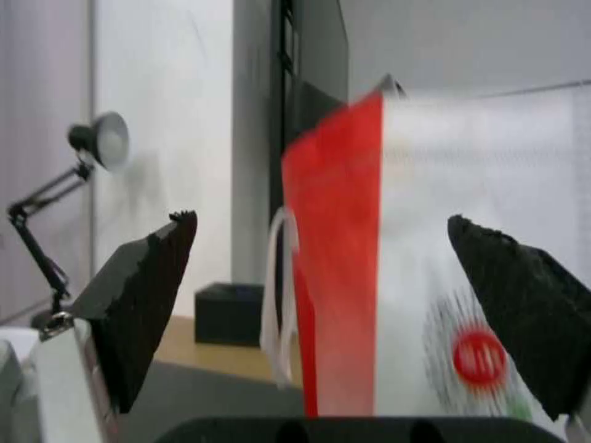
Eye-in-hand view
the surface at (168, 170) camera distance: 37.5 in
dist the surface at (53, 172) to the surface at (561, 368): 52.6 in
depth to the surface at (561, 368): 3.0 in
